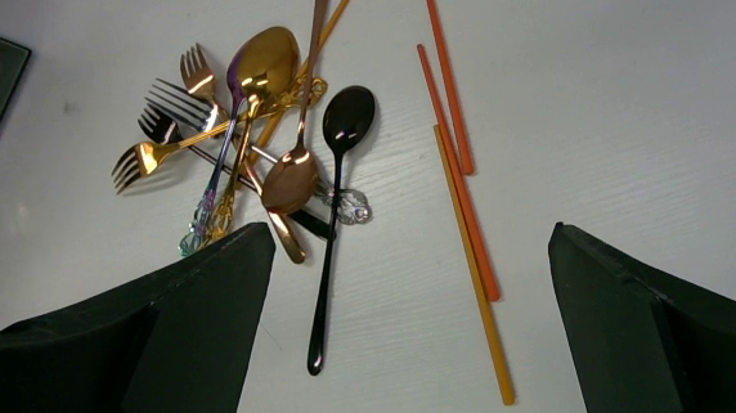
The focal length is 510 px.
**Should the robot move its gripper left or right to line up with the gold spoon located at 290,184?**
Left.

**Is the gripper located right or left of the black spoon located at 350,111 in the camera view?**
Right.

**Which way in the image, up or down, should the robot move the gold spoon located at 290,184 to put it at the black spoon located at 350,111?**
Up.

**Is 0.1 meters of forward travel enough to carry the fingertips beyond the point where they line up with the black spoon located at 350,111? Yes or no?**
No.

